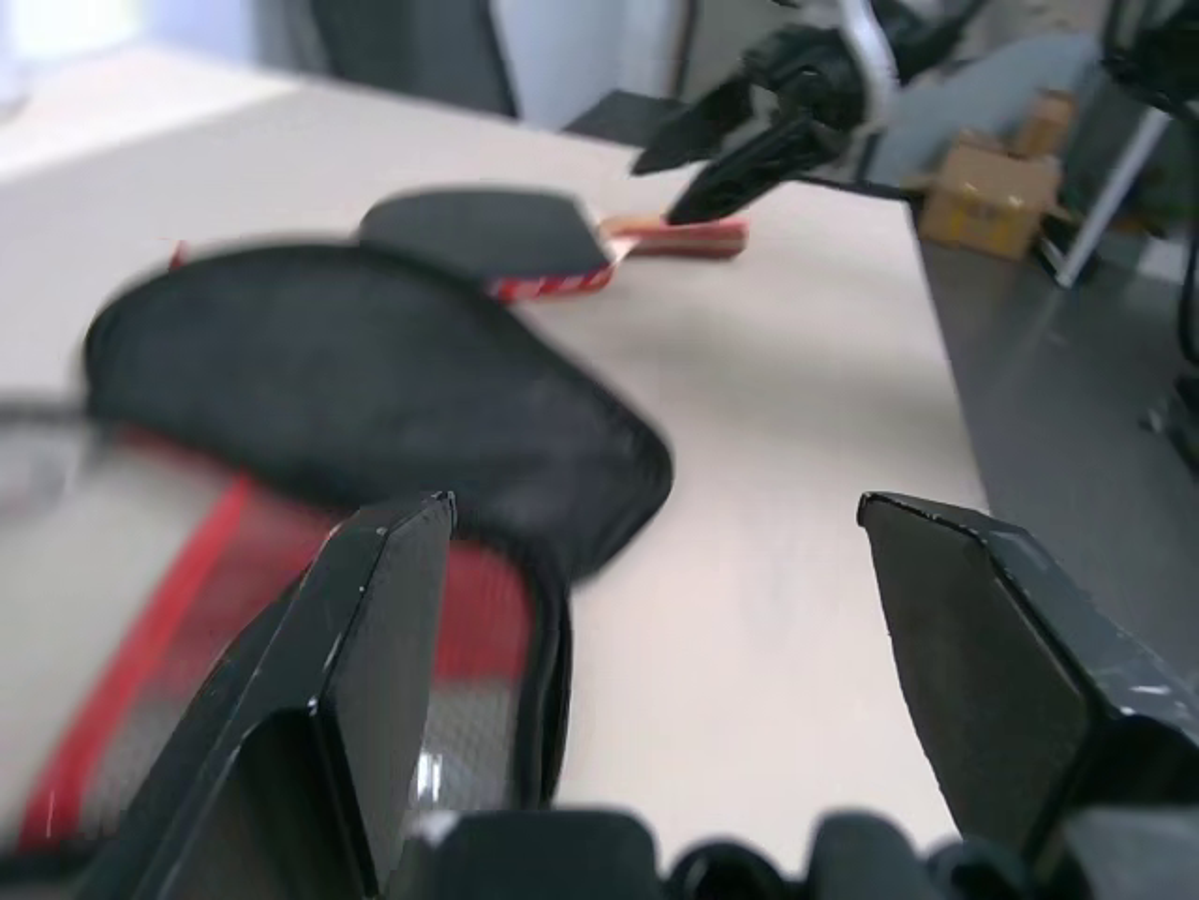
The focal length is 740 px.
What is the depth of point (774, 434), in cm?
35.1
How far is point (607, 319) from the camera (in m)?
0.418
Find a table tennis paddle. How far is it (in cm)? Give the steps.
Location: (576, 244)
Edge pixels: (360, 238), (736, 254)
Apparent size = √((736 - 360)² + (254 - 238)²) = 376 px
Physical size ≈ 24.7 cm
Depth = focal length × physical size / apparent size = 740 × 24.7 / 376 = 48.6 cm
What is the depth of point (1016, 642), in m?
0.068
